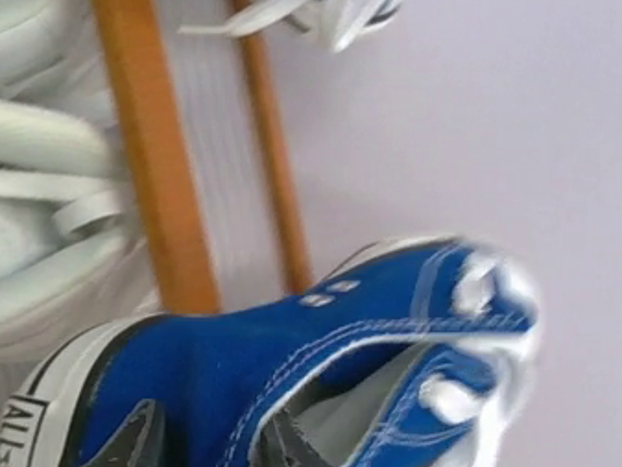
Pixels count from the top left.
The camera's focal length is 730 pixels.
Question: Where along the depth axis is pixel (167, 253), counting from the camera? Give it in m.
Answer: 0.210

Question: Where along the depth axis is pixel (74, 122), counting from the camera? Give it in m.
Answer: 0.216

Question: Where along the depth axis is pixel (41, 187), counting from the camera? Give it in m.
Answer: 0.218

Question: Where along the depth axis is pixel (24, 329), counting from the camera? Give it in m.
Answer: 0.208

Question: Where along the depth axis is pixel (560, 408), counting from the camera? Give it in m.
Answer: 0.368

